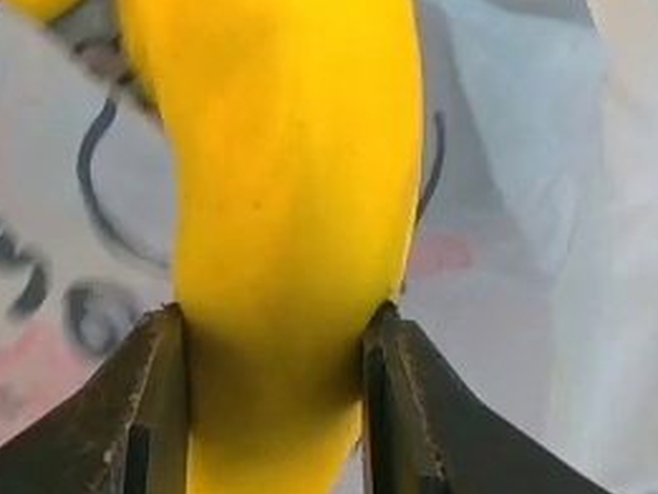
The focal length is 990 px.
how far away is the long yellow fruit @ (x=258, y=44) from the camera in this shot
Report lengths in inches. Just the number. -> 4.8
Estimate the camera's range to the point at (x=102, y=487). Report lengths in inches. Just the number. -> 3.2
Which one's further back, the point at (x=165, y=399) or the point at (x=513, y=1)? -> point at (x=513, y=1)
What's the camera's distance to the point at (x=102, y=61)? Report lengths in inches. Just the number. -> 13.8
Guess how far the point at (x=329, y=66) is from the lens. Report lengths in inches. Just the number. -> 4.9
